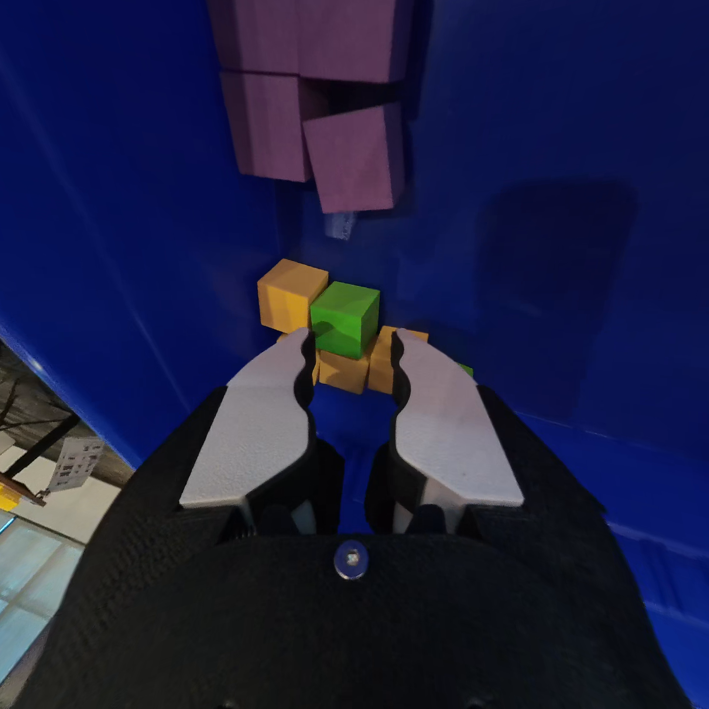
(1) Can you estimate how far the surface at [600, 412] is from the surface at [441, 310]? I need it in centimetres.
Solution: 10
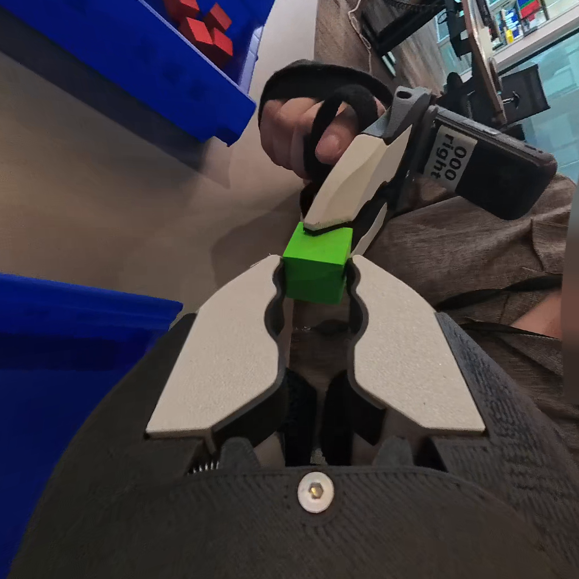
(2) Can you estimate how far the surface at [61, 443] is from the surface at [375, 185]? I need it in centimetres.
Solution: 27
